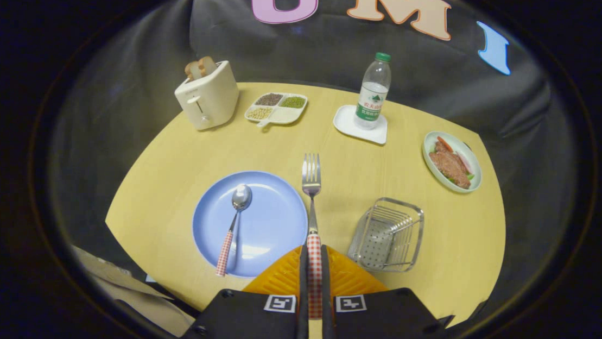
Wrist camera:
Determine whether point [432, 177] or point [416, 98] is closer to the camera.
point [432, 177]
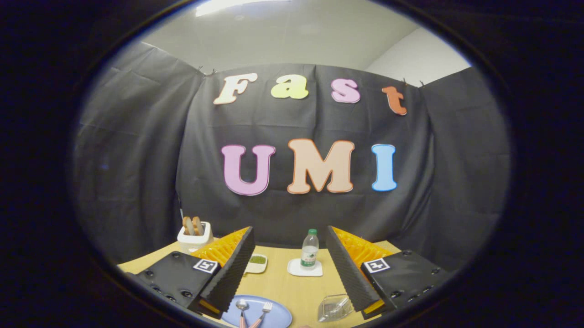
Determine whether point [294, 148] or point [203, 224] is closer to the camera.
point [203, 224]
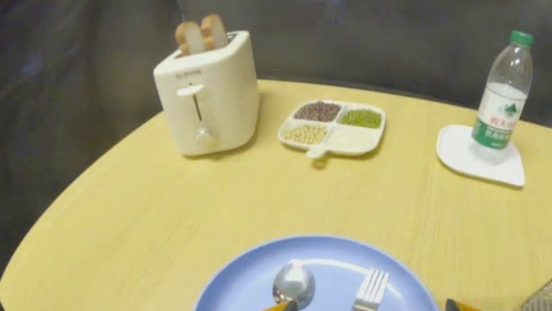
Determine whether point [359, 90] or point [451, 36] is closer to the camera.
point [451, 36]
